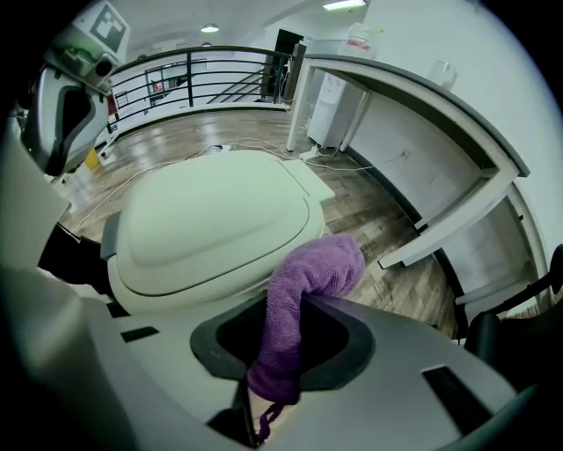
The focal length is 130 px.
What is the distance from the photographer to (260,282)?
0.384 feet

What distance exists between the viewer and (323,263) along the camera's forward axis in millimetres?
103

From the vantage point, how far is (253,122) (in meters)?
1.37

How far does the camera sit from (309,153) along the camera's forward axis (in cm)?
104.0

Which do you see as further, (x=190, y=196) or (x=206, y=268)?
(x=190, y=196)

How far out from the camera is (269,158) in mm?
209

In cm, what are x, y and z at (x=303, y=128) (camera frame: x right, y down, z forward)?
(25.2, -131.1, 152.5)

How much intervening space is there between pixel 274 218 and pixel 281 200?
1.13 inches

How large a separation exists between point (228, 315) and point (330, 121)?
150.1 cm

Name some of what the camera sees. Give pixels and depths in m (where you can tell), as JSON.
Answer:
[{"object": "purple cloth", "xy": [303, 290], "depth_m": 0.093}, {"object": "black railing", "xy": [193, 79]}, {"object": "white desk", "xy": [426, 113]}]

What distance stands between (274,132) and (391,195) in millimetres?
1357

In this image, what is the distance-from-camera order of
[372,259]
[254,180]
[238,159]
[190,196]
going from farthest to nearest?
1. [372,259]
2. [238,159]
3. [254,180]
4. [190,196]

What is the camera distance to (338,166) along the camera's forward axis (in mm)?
1085

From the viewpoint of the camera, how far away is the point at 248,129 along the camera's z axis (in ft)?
3.98

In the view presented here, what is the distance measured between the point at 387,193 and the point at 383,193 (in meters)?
0.07

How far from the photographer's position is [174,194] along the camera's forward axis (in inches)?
5.22

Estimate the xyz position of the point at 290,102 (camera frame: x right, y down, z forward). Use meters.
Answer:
(0.125, -2.353, 1.980)

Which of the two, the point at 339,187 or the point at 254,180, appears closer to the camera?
the point at 254,180
